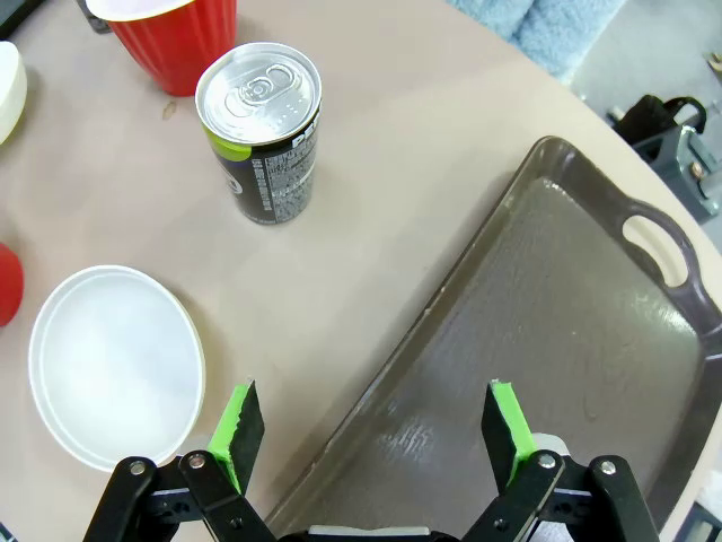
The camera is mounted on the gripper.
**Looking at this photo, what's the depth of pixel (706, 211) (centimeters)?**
92.9 cm

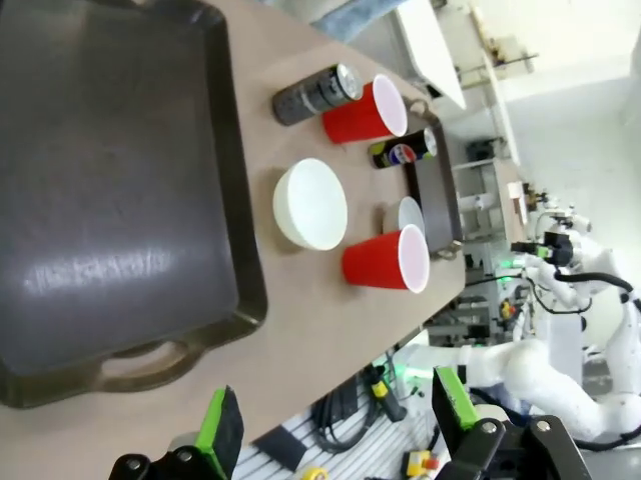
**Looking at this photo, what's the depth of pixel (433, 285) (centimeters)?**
81.5 cm

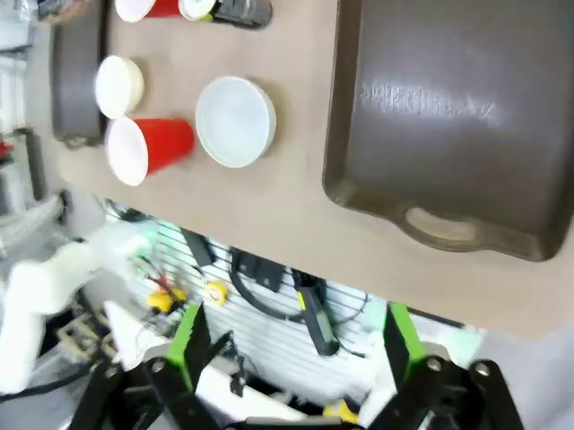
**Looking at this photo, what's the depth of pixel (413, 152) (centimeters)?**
33.3 cm

